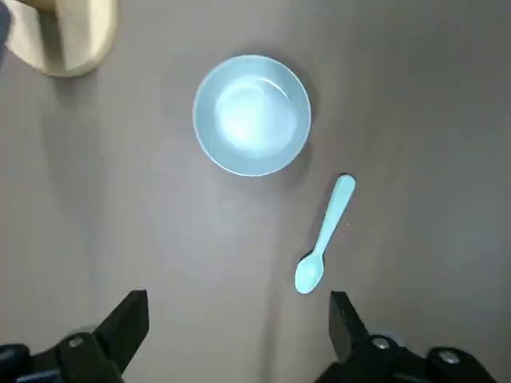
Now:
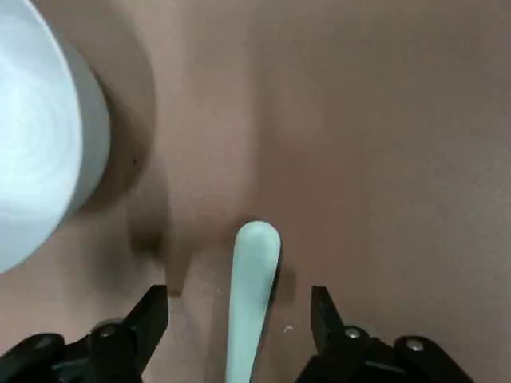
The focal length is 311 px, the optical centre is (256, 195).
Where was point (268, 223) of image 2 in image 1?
[352, 177]
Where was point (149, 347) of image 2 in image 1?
on the gripper
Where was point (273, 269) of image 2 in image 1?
[349, 197]
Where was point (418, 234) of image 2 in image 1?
[415, 193]
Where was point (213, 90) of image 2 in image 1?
[342, 118]
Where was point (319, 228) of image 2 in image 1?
[373, 183]
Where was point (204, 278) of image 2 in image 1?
[317, 196]
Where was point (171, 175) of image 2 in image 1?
[315, 149]
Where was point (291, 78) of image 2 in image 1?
[376, 119]
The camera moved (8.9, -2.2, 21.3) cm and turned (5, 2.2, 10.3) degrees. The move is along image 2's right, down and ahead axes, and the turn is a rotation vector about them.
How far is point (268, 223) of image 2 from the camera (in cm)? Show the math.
Match in image 1: (352, 177)
Lens distortion: small
Without the rotation = (352, 177) rotated by (-5, -2.2, -10.3) degrees = (337, 188)
Shift in x = 337 - 268 = 69 px
Pixels from centre = 337 - 256 = 81 px
Depth = (focal length * move right - pixels from centre * move ahead) / shift = (311 * 8.9 - 81 * 21.3) / 69 = (2767.9 - 1725.3) / 69 = 1042.6 / 69 = 15.1 cm
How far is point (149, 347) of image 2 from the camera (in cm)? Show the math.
Match in image 1: it moves with the camera, so can't triangulate
Depth ~ 12.2 cm
